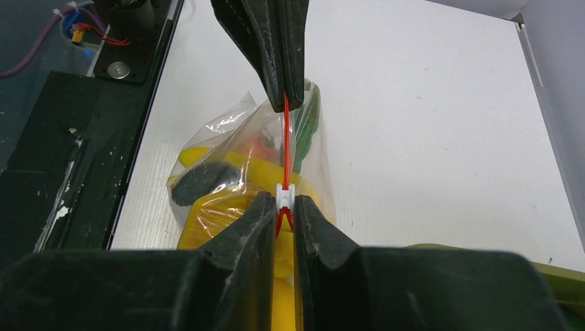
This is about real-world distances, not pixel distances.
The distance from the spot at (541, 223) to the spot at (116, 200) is 64.3 cm.
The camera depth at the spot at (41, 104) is 39.5 cm.
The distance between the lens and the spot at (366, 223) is 42.5 cm.
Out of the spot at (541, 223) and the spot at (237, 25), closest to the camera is the spot at (237, 25).
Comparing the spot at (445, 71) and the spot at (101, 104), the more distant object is the spot at (445, 71).
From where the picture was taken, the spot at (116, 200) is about 37.2 cm away.
